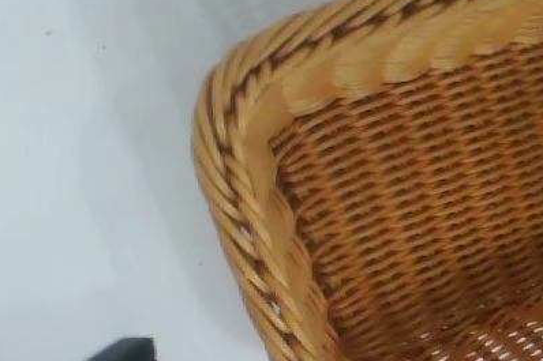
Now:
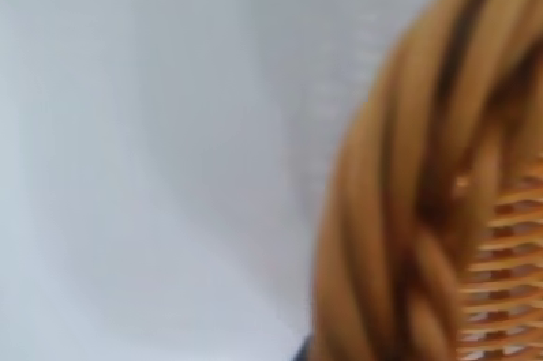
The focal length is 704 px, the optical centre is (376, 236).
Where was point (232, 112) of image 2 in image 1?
hidden
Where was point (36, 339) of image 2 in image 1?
[175, 169]
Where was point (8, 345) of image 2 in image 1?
[157, 170]
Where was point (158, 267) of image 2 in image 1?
hidden
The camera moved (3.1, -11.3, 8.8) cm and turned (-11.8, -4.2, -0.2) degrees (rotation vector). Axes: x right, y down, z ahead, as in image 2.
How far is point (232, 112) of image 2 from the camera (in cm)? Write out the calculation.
Same point in image 1: hidden, so can't triangulate
Estimated depth ≈ 18.4 cm
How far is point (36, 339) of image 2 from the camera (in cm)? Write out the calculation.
Same point in image 1: (175, 169)
Lens distortion: small
Corrected for the turn = (175, 169) rotated by (11.8, 4.2, 0.2) degrees = (223, 20)
Shift in y = 20 − 339 = -319 px
Pixels from centre = 20 − 236 = -216 px
Depth = (focal length × move down − pixels from centre × move ahead) ÷ shift = (704 × (-11.3) − (-216) × 8.8) ÷ (-319) = (-7955.2 − (-1900.8)) ÷ (-319) = -6054.4 ÷ (-319) = 19.0 cm
